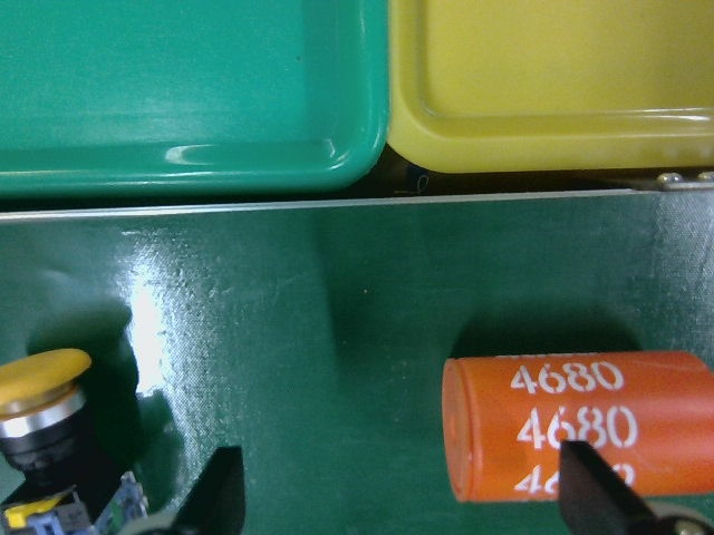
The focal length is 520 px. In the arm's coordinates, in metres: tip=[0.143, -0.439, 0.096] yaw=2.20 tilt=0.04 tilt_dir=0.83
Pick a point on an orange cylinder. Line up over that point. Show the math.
Orange cylinder: pixel (640, 406)
Spot straight below the gripper: (389, 405)
Gap right in the image ~ 0.075 m
Gap up in the image ~ 0.012 m
Image right, in the arm's axes = (cos(yaw), sin(yaw)) = (cos(2.20), sin(2.20)) = (-0.589, 0.808)
Image up, in the arm's axes = (-sin(yaw), cos(yaw)) = (-0.808, -0.589)
Move = gap right * image right + gap up * image up = 0.075 * (-0.589, 0.808) + 0.012 * (-0.808, -0.589) = (-0.054, 0.054) m
Target = tip + move = (0.143, -0.439) + (-0.054, 0.054) = (0.089, -0.385) m
Distance to move = sqrt((-0.054)**2 + 0.054**2) = 0.076 m
Lined up before moving (within 0.02 m)? 0.076 >= 0.02, so no
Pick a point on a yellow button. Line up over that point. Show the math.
Yellow button: pixel (30, 378)
Spot straight below the gripper: (389, 405)
Gap right in the image ~ -0.120 m
Gap up in the image ~ 0.023 m
Image right, in the arm's axes = (cos(yaw), sin(yaw)) = (cos(2.20), sin(2.20)) = (-0.589, 0.808)
Image up, in the arm's axes = (-sin(yaw), cos(yaw)) = (-0.808, -0.589)
Move = gap right * image right + gap up * image up = -0.120 * (-0.589, 0.808) + 0.023 * (-0.808, -0.589) = (0.052, -0.111) m
Target = tip + move = (0.143, -0.439) + (0.052, -0.111) = (0.195, -0.550) m
Distance to move = sqrt(0.052**2 + (-0.111)**2) = 0.123 m
Lined up before moving (within 0.02 m)? 0.123 >= 0.02, so no
